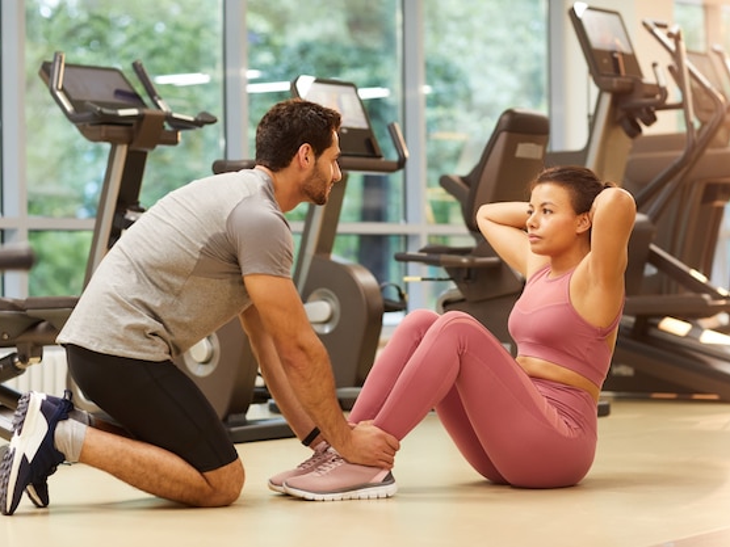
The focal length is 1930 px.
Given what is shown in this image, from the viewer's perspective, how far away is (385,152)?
12735mm

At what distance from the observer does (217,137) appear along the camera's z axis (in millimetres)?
11401

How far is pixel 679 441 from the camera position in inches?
282

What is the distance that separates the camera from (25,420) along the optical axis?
4583 millimetres

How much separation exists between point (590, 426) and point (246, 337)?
247 cm

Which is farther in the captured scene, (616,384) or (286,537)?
(616,384)

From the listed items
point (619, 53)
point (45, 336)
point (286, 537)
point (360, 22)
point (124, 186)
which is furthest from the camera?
point (360, 22)

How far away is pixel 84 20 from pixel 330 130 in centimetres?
577

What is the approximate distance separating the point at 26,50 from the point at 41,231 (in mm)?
941

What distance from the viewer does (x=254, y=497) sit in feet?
16.7

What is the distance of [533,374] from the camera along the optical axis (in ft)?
16.8

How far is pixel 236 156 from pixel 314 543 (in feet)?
24.5

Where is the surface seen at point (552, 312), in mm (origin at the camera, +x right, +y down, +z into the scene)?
(486, 102, 5003)

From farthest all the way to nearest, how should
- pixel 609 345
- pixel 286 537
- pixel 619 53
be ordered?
pixel 619 53, pixel 609 345, pixel 286 537

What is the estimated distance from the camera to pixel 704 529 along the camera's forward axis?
4.27 meters

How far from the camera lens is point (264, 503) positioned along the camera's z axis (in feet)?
16.2

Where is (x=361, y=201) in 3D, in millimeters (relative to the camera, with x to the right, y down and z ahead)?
(-21, -470, 12537)

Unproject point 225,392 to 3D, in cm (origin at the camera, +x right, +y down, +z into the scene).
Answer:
(-53, 46, 734)

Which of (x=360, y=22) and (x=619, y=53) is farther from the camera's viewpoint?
(x=360, y=22)

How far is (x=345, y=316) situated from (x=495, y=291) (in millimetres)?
715

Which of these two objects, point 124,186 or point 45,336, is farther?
point 124,186

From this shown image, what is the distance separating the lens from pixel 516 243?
218 inches

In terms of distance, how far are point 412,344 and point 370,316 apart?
3.52 metres
